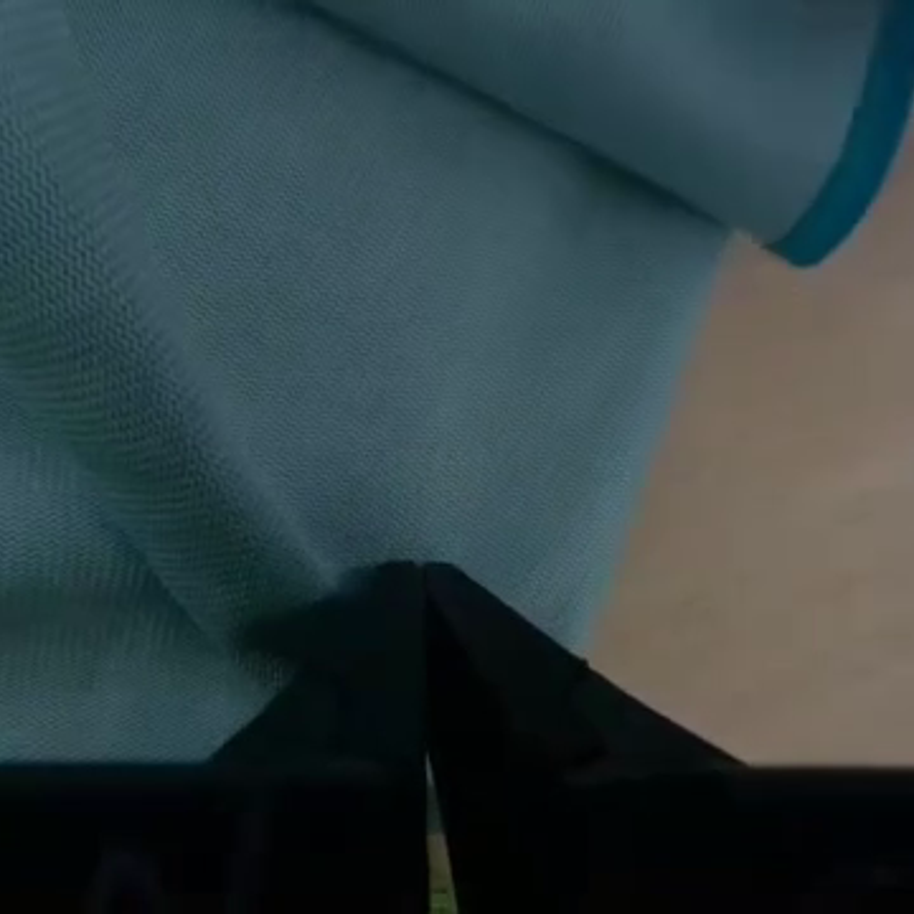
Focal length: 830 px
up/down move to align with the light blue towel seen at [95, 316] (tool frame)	Up: 40 mm
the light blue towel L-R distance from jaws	Left: 39 mm
